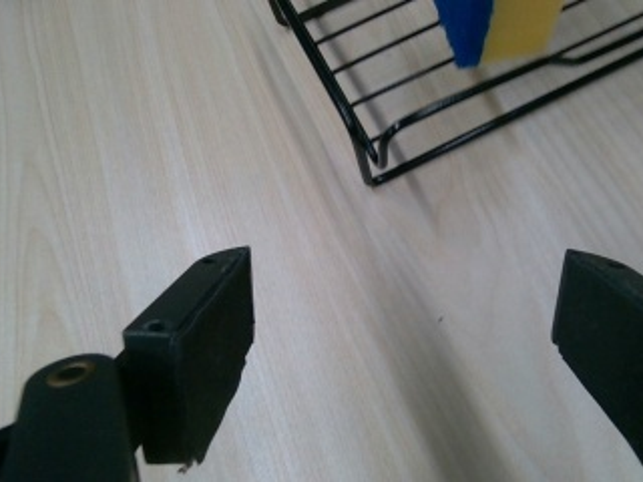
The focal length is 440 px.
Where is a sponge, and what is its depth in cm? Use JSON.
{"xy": [495, 29], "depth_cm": 14.9}
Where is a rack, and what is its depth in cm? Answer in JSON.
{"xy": [611, 31], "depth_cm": 20.3}
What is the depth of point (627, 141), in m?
0.18
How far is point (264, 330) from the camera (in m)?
0.17
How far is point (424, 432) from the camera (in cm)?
15.4
